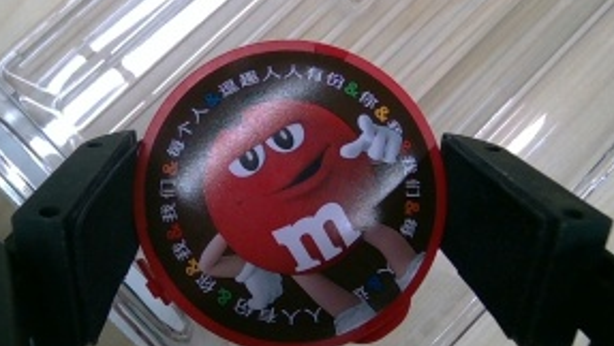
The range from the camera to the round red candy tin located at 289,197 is 3 inches.
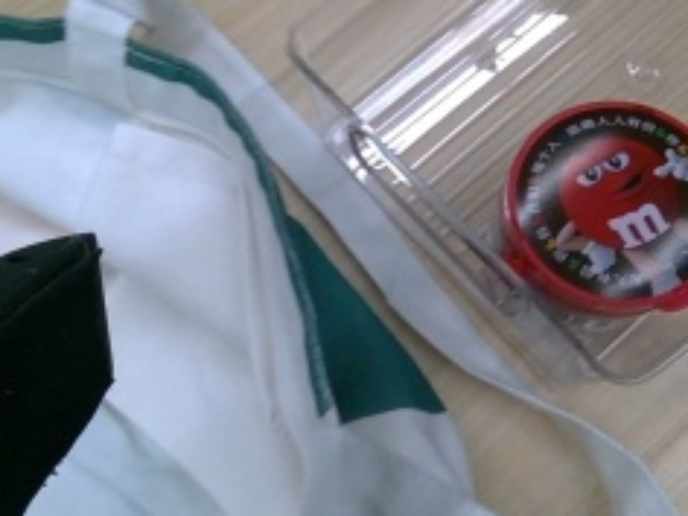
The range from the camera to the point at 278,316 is 8 inches.
